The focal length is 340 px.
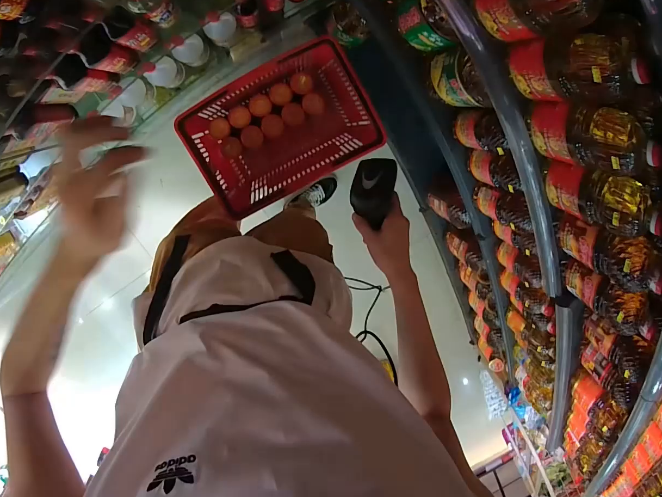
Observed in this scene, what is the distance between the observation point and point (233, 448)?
21.3 cm

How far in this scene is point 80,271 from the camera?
0.787ft

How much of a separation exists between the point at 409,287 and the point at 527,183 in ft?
1.15

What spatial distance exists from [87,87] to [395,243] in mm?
629

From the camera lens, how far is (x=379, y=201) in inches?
20.49

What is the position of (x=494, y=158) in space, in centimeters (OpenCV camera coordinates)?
(45.4, -23.3, 80.7)

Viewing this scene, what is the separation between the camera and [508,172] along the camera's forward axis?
754 millimetres

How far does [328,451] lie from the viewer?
8.67 inches

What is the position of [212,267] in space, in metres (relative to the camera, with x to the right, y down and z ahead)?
(-0.175, 0.029, 0.476)

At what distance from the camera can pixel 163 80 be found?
76.1 centimetres

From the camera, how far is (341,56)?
2.462ft

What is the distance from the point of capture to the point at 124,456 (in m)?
0.20

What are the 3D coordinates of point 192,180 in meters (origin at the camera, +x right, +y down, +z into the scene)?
(-0.683, -0.342, 1.543)

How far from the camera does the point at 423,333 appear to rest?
1.674ft
